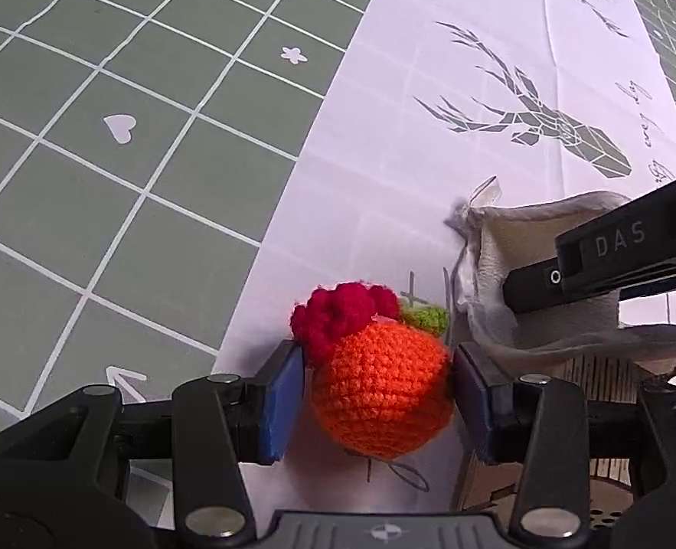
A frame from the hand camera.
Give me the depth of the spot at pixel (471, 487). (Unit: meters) 0.181 meters.
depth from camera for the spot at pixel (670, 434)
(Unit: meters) 0.076 meters.
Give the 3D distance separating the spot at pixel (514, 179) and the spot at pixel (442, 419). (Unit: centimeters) 18.4 centimeters.
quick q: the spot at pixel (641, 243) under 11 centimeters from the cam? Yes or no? No.
